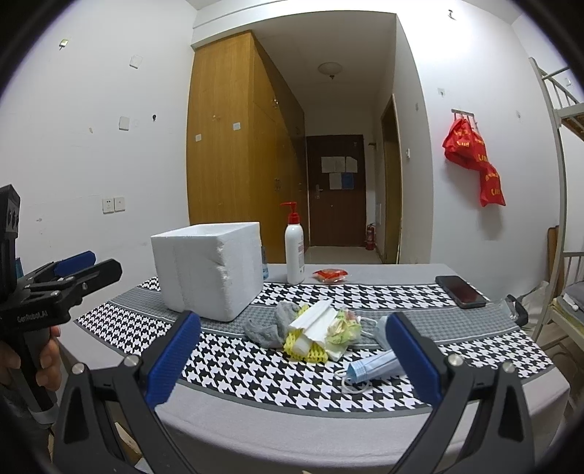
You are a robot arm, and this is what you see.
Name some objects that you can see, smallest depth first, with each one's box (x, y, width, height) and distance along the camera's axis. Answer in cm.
1. blue face mask: [337, 350, 68, 43]; 21.4 cm
2. yellow mesh: [284, 305, 44, 58]; 27.8 cm
3. green plastic wrapper: [326, 308, 36, 37]; 28.5 cm
4. blue face mask: [360, 315, 31, 36]; 30.4 cm
5. gray cloth: [243, 302, 57, 47]; 30.6 cm
6. white styrofoam box: [151, 222, 112, 99]; 36.2 cm
7. black smartphone: [435, 276, 52, 33]; 36.7 cm
8. white pump bottle: [281, 202, 23, 83]; 52.9 cm
9. red snack packet: [313, 269, 35, 15]; 54.9 cm
10. wooden wardrobe: [187, 32, 121, 231]; 153.4 cm
11. red fire extinguisher: [365, 224, 10, 26]; 374.3 cm

